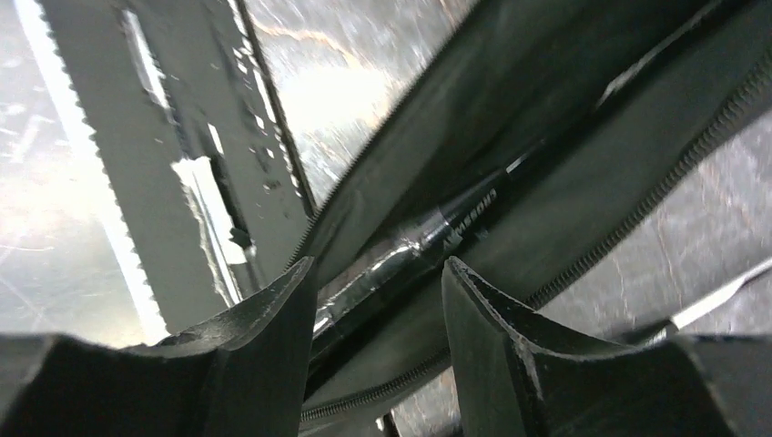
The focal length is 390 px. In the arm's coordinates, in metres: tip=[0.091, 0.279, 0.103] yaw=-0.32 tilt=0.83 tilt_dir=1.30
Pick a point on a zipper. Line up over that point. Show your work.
Zipper: pixel (744, 102)
Spot straight below the gripper: (389, 240)
Gap right in the picture ≈ 0.192 m
Gap up in the picture ≈ 0.076 m
Picture right, in the arm's axes = (cos(yaw), sin(yaw)) = (cos(-0.32), sin(-0.32)) = (0.949, -0.315)
Picture up, in the arm's axes = (-sin(yaw), cos(yaw)) = (0.315, 0.949)
Move = gap right × picture right + gap up × picture up = 0.192 × (0.949, -0.315) + 0.076 × (0.315, 0.949) = (0.206, 0.012) m
Target = tip + move = (0.091, 0.279) + (0.206, 0.012) = (0.297, 0.291) m
Distance to move = √(0.206² + 0.012²) = 0.206 m
Lined up already (within 0.02 m)? 0.206 ≥ 0.02, so no
